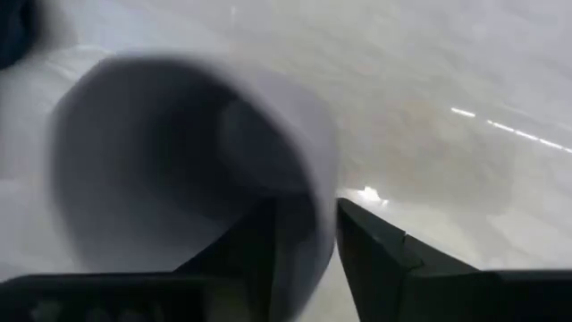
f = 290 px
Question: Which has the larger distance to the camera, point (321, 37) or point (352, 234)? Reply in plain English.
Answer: For point (321, 37) versus point (352, 234), the deeper object is point (321, 37).

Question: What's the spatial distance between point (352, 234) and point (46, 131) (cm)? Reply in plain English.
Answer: The Euclidean distance from point (352, 234) to point (46, 131) measures 30.4 centimeters.

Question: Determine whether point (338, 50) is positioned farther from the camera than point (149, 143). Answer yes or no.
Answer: Yes.

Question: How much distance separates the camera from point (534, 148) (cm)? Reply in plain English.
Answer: Point (534, 148) has a depth from the camera of 13.7 centimeters.

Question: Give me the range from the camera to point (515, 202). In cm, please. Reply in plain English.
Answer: Point (515, 202) sits 14.2 centimeters from the camera.

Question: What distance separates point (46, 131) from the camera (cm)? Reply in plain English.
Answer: Seen from the camera, point (46, 131) lies at a depth of 26.6 centimeters.

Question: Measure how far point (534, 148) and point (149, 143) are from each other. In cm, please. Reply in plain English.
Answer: The actual distance between point (534, 148) and point (149, 143) is close to 17.5 centimeters.

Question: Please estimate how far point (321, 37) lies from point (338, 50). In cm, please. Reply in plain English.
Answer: The distance from point (321, 37) to point (338, 50) is 1.3 centimeters.

